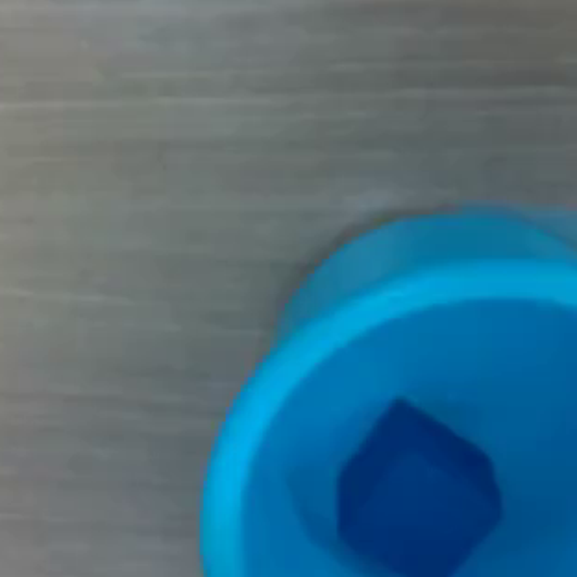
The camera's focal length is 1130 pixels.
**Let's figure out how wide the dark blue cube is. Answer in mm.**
33

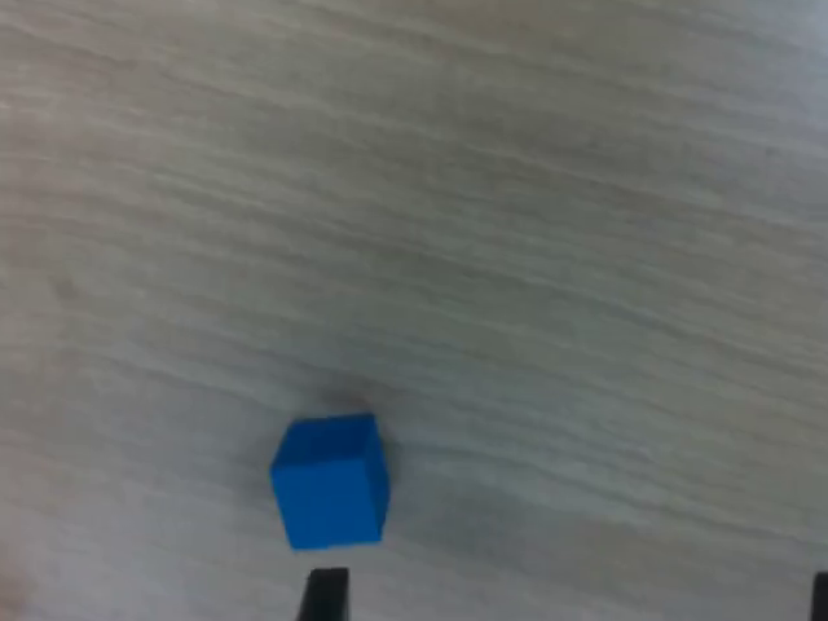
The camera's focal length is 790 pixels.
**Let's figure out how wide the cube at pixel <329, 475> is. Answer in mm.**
33

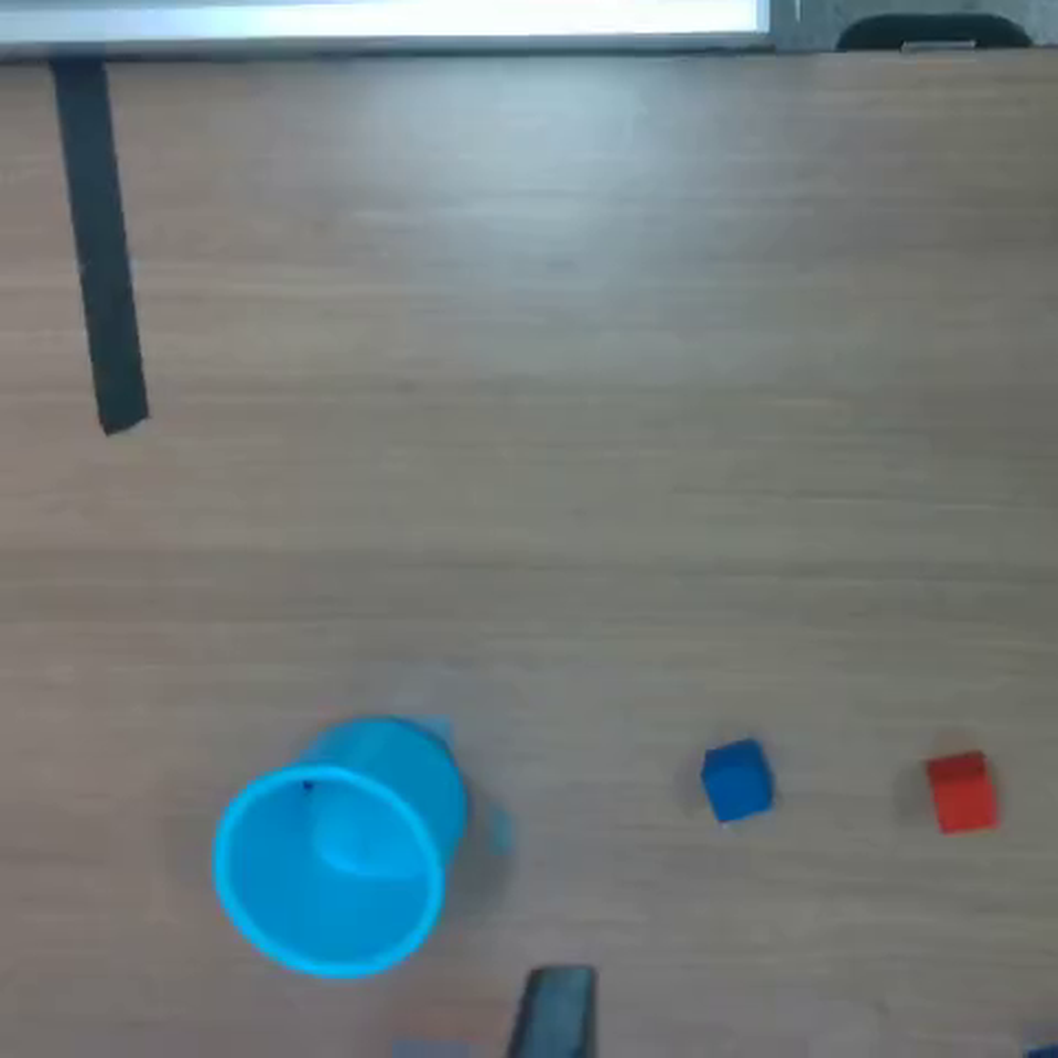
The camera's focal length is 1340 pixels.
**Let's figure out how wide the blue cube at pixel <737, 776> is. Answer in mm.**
30

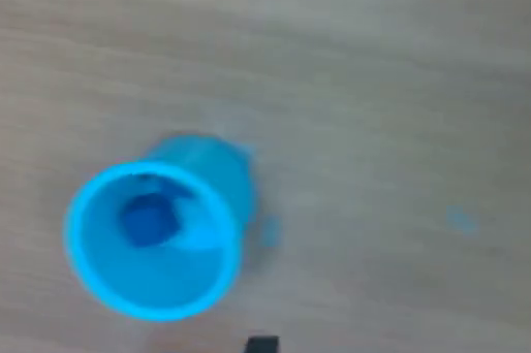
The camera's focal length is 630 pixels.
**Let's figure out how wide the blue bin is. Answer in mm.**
116

